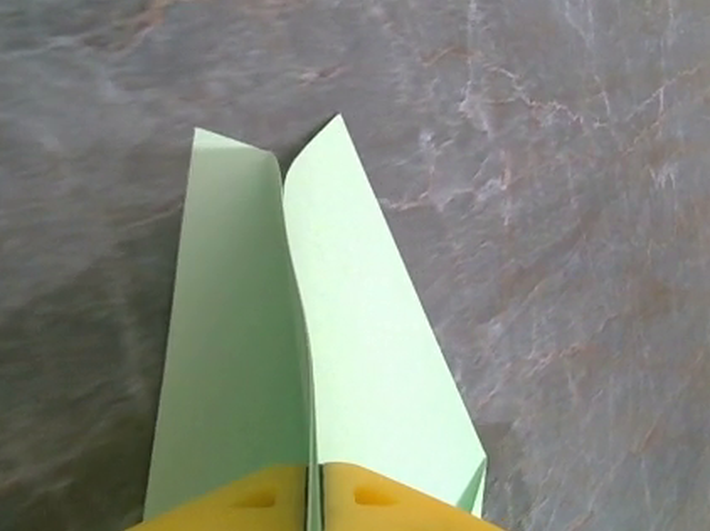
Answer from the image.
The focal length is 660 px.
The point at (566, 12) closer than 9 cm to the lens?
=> no
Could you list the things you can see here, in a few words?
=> Folded green paper, yellow gripper fingers, grey marbled surface
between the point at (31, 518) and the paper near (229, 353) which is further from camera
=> the paper near (229, 353)
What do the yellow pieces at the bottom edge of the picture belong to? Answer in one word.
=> Gripper
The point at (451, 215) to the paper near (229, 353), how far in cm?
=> 6.8 cm
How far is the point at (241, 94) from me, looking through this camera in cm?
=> 10.3 cm
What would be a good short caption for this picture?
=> Gripper pinching a folded paper
